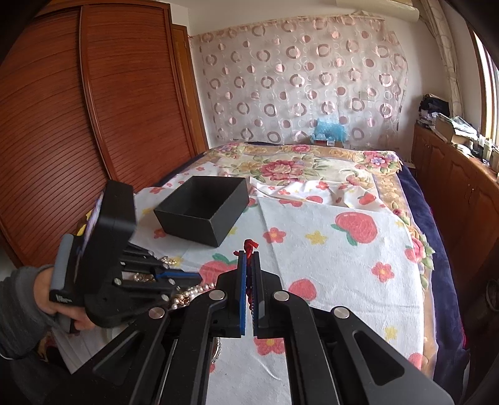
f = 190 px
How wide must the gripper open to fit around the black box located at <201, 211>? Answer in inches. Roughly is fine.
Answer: about 6 in
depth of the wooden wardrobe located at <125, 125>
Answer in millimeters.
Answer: about 845 mm
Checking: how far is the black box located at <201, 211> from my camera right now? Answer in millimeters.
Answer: about 379 mm
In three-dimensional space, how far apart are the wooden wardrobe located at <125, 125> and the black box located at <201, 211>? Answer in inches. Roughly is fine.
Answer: about 35 in
